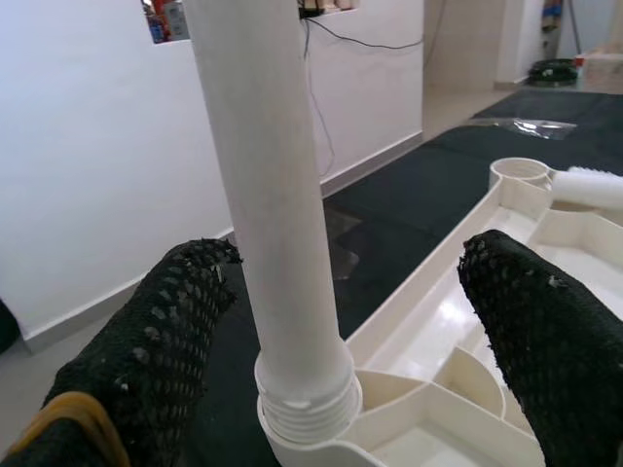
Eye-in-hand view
Tell me the distance from the viewpoint to the spot at [549, 382]. A rough figure will do. Don't use digits.
seven centimetres

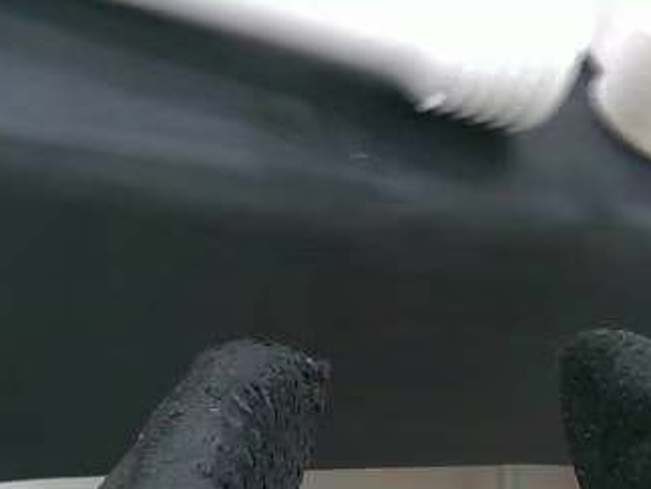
Tell me the distance from the viewpoint to the spot at [139, 262]. A rough figure will do. Don't use digits.
twenty-two centimetres

